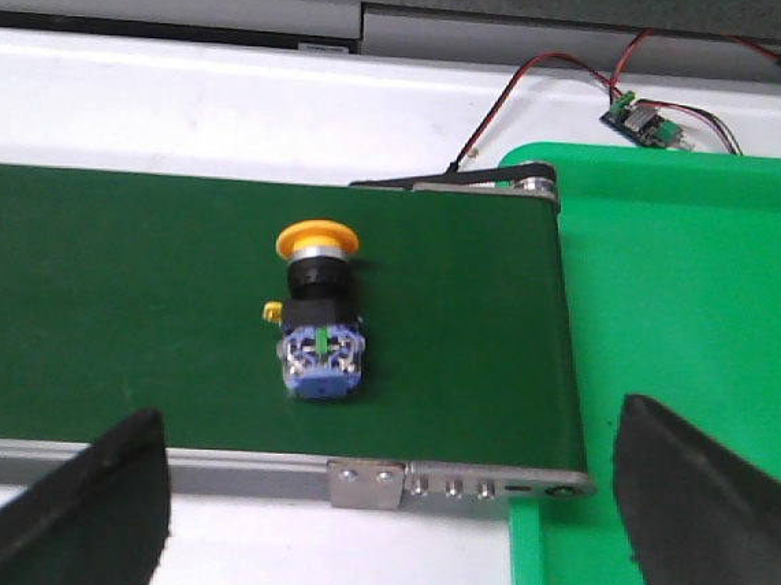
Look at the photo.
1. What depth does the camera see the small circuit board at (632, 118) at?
18.8 inches, roughly.
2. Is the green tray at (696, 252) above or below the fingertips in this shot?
In the shot, the green tray at (696, 252) is above the fingertips.
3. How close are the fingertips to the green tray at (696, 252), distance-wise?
14.4 inches.
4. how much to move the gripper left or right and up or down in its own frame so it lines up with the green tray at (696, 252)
You'd move 7.5 inches right and 2.7 inches down.
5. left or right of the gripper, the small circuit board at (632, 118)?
From what I can see, right.
